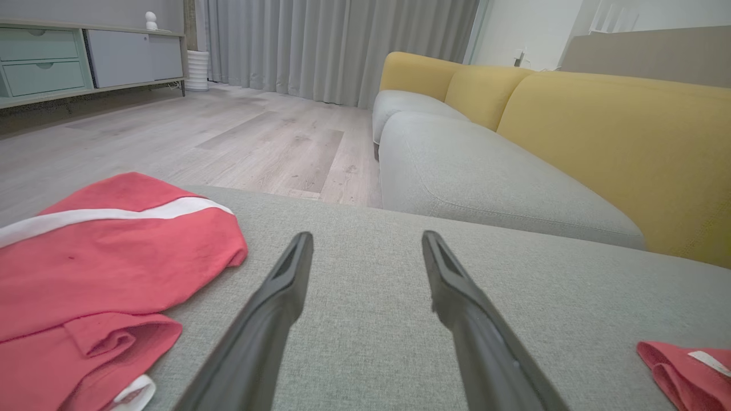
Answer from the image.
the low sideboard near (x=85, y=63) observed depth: 1.46m
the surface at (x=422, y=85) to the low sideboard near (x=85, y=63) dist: 2.38m
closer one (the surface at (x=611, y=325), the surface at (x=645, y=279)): The surface at (x=611, y=325)
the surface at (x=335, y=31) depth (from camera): 3.06m
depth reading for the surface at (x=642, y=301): 0.29m
